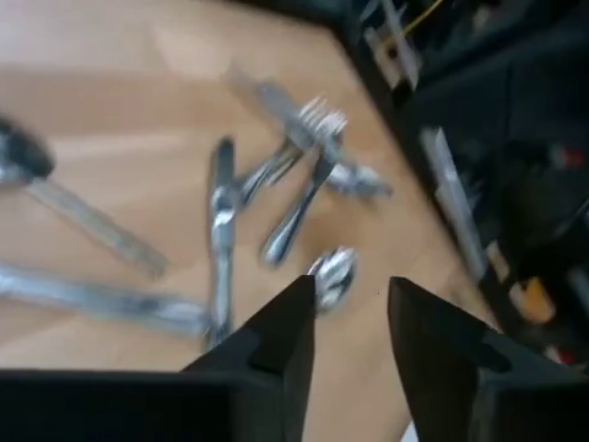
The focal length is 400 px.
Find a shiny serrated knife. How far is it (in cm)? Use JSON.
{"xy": [222, 161], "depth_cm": 30.3}
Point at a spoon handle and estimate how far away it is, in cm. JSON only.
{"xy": [133, 249], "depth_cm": 22.1}
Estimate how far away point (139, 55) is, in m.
0.29
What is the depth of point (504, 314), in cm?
54.8
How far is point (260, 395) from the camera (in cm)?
4.6
